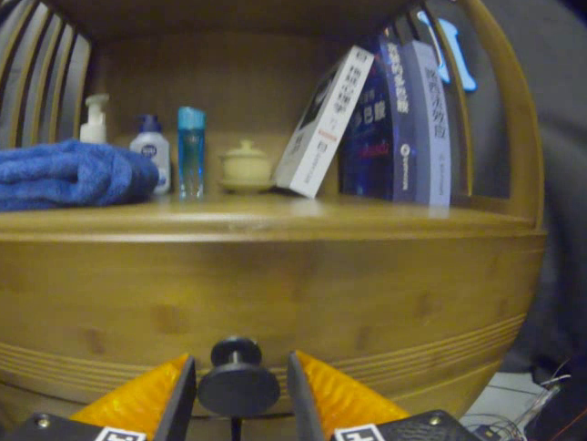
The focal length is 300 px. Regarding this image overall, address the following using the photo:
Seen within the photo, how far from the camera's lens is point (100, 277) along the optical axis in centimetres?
12.6

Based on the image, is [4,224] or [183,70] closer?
[4,224]

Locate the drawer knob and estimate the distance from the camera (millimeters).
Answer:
(237, 378), 110 millimeters

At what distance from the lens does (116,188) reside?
0.192 m

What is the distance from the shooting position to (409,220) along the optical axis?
0.583 ft

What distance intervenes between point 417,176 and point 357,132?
5.50 inches

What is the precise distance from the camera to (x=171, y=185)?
433 millimetres

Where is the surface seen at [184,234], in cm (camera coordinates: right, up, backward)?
(-5.3, -0.7, -13.7)

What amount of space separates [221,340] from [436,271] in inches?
5.56

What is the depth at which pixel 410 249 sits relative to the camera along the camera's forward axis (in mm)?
170

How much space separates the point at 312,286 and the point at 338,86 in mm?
304

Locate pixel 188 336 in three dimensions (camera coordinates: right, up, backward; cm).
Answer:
(-5.4, -7.0, -14.0)

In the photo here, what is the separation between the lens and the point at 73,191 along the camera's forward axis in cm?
17.7

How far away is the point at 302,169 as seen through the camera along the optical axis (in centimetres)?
34.5

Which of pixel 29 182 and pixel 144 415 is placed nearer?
pixel 144 415

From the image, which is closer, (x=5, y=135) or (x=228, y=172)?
(x=5, y=135)

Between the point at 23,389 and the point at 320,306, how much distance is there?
0.729ft

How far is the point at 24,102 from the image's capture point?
22.4 cm
